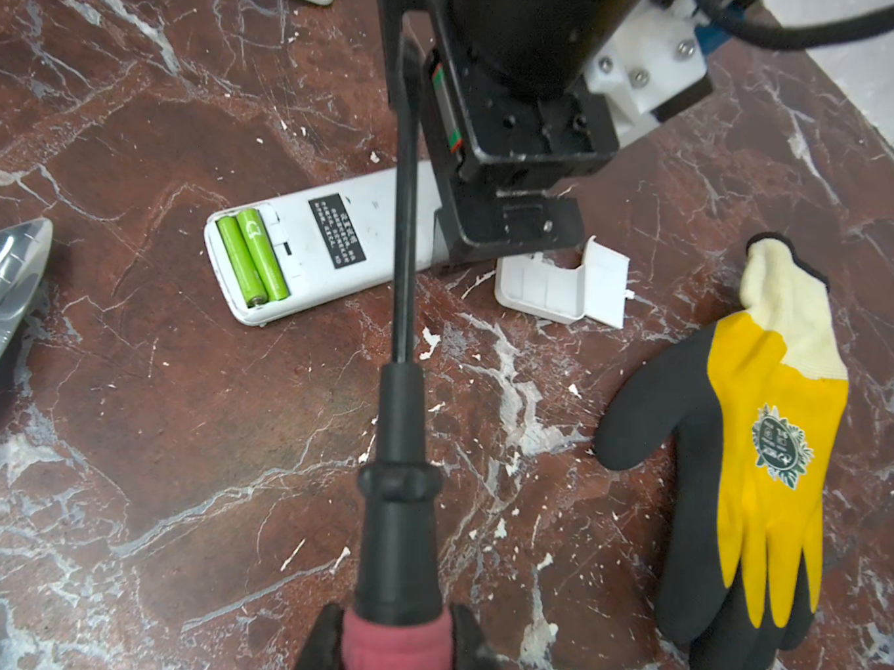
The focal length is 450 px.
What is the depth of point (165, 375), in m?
0.205
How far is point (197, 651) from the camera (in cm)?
18.2
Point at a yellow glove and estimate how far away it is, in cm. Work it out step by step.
Location: (745, 388)
Edge pixels: (594, 440), (825, 472)
Apparent size = √((825 - 594)² + (472 - 440)²) = 233 px
Physical size ≈ 13.0 cm
Depth = focal length · physical size / apparent size = 450 · 13.0 / 233 = 25.1 cm
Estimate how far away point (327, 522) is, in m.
0.207
